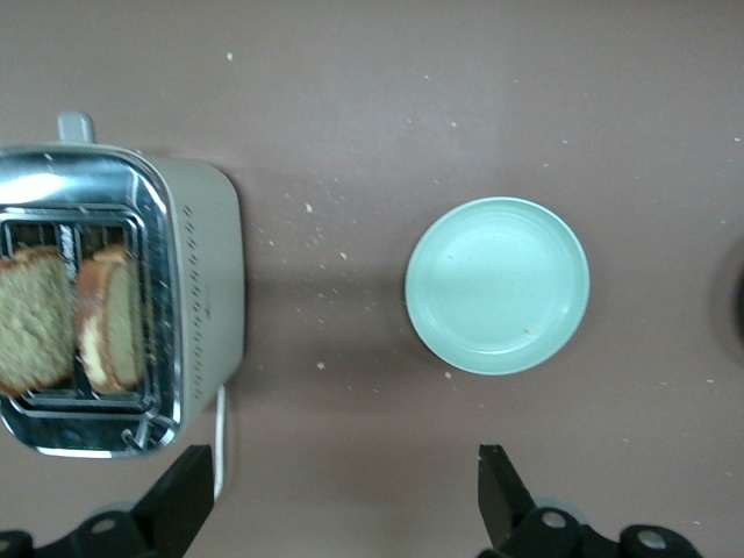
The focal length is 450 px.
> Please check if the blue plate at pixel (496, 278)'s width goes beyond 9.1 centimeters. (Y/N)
Y
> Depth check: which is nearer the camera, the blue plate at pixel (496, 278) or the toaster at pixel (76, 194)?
The toaster, it seems.
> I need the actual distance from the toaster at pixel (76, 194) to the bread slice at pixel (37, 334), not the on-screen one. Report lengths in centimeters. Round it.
About 11 centimeters, straight-line.
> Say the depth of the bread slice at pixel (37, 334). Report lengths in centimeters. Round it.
Roughly 34 centimeters from the viewpoint.
